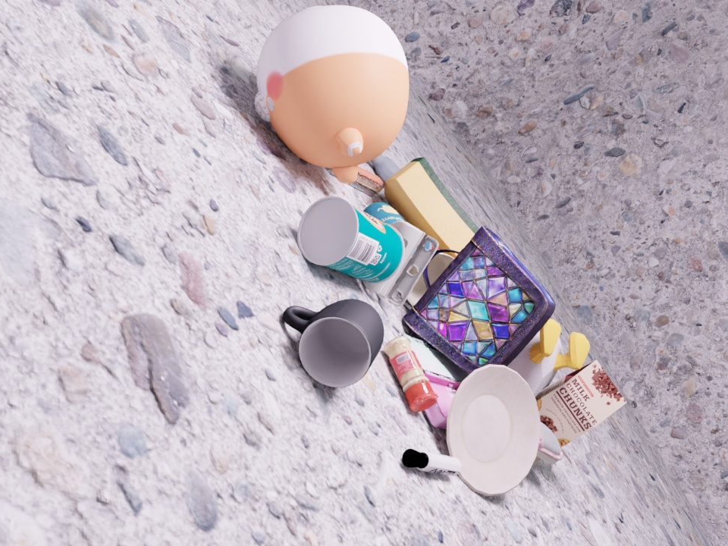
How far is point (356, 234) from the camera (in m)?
0.987
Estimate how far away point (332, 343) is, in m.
0.780
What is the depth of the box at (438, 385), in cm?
111.8
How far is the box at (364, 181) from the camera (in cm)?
140.5
